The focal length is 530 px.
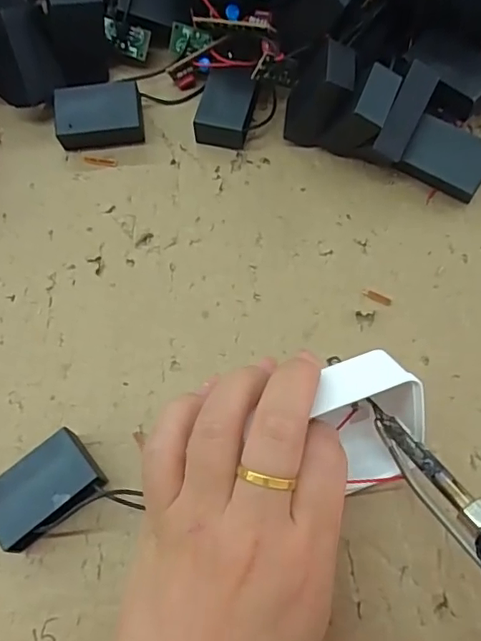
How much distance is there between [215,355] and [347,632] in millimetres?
134

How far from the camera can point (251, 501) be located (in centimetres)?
16.9

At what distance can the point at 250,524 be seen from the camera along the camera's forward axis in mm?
167

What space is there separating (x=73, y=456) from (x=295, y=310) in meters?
0.128

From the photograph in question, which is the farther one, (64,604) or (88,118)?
(88,118)

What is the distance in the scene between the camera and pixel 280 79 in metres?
0.316

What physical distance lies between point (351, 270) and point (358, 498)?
0.379ft

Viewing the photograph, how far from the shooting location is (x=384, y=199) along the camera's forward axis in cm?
29.9

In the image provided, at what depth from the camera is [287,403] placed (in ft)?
0.575

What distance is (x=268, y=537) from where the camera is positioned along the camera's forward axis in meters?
0.166

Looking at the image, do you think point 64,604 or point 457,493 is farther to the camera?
point 64,604

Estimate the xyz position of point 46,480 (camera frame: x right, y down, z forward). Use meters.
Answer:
(-0.083, 0.069, 0.225)

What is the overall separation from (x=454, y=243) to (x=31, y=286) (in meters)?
0.227

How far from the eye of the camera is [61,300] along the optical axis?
10.92 inches

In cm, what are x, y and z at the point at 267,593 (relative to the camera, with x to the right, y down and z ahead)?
(0.8, 8.6, 16.6)

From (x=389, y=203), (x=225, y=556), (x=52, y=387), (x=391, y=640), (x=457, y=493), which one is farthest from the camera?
(x=389, y=203)

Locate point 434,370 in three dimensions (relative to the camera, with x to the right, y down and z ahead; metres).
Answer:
(0.095, 0.025, 0.261)

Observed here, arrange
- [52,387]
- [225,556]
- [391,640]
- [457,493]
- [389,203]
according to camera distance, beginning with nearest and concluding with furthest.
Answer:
[225,556] < [457,493] < [391,640] < [52,387] < [389,203]

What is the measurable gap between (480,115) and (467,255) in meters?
0.100

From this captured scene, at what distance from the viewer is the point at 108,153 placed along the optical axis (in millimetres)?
312

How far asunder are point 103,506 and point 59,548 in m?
0.025

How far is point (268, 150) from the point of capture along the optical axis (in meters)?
0.312

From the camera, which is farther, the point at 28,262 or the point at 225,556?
the point at 28,262
